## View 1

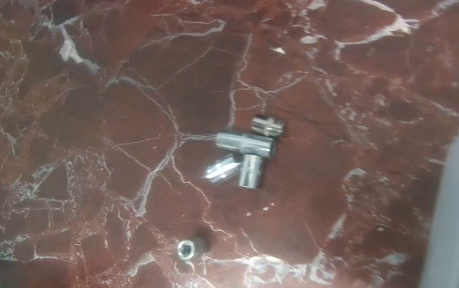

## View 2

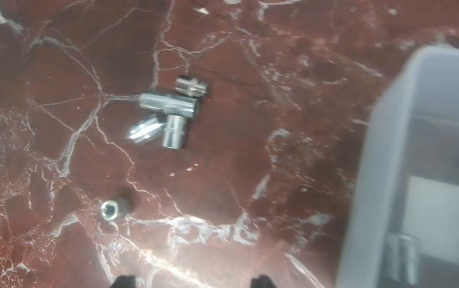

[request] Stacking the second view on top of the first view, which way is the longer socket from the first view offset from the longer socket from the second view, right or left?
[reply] right
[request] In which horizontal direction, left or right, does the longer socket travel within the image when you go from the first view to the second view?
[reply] left
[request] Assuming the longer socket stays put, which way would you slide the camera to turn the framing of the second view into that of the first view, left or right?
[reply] left
